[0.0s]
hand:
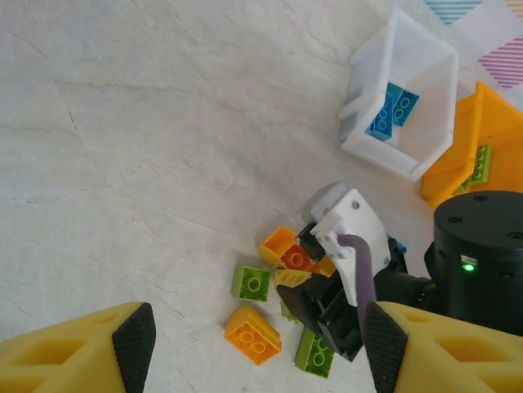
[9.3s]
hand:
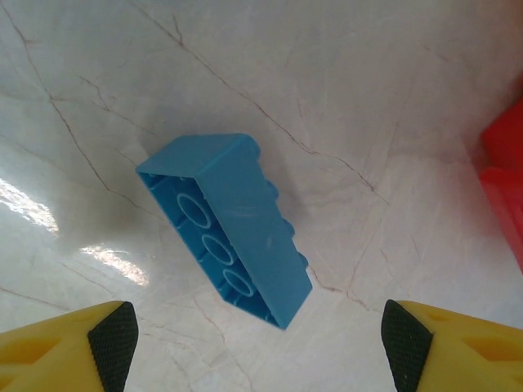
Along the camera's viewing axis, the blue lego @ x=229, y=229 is 8.3 centimeters out.
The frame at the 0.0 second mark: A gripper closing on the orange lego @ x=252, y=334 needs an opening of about 3.8 centimeters.
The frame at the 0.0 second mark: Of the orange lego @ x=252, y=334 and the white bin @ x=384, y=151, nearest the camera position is the orange lego.
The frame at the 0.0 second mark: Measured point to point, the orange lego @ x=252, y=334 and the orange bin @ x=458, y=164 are 33.1 centimeters apart.
